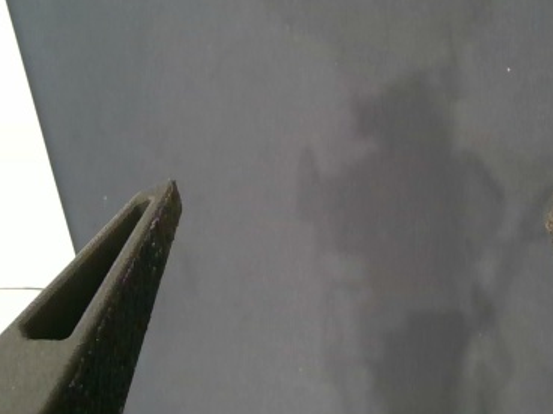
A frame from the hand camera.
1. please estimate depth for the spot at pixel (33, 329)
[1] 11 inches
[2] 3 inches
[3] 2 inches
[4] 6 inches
[2] 3 inches
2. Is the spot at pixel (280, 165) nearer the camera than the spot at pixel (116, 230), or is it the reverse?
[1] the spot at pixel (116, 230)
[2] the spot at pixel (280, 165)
[1] the spot at pixel (116, 230)
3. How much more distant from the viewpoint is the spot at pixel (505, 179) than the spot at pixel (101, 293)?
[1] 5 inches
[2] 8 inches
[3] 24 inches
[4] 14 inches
[2] 8 inches
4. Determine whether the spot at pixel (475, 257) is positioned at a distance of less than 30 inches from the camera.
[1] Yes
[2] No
[1] Yes
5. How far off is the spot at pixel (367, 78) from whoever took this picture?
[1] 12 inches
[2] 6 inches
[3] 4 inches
[1] 12 inches
